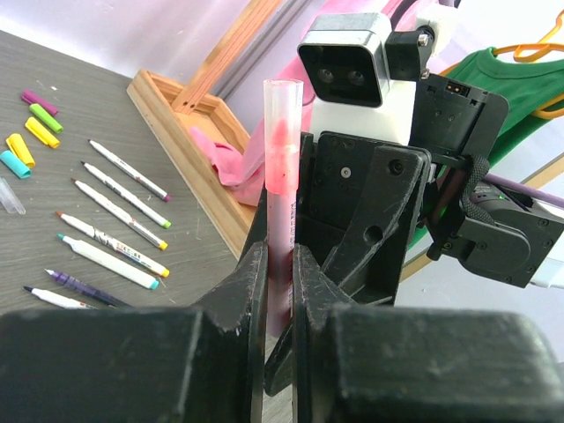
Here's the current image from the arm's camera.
1. In this picture, how far from the camera is the point at (469, 247)?
(A) 0.54 m (B) 0.36 m (C) 0.81 m (D) 0.24 m
D
2. need distance the point at (457, 158) to the point at (138, 132)
(A) 0.90 m (B) 0.50 m
B
3. Give me the difference in range between the point at (217, 223) and the point at (387, 233), the first being farther.
(A) 0.40 m (B) 0.16 m (C) 0.25 m
A
4. Is the separation between the point at (79, 204) and the camera under 1 m?
(A) No (B) Yes
B
5. If you stretched a string from the point at (70, 211) straight to the point at (469, 247), how long would it be?
(A) 0.39 m (B) 0.58 m
A
6. Which one is more distant from the lens: the point at (138, 132) or the point at (70, 211)?
(A) the point at (70, 211) (B) the point at (138, 132)
B
7. I want to know how far the point at (457, 158) is from the camera.
(A) 0.23 m (B) 0.10 m
A
8. If I drew a straight line from the point at (387, 233) to the point at (217, 223), how long would it be?
(A) 0.42 m (B) 0.89 m
A
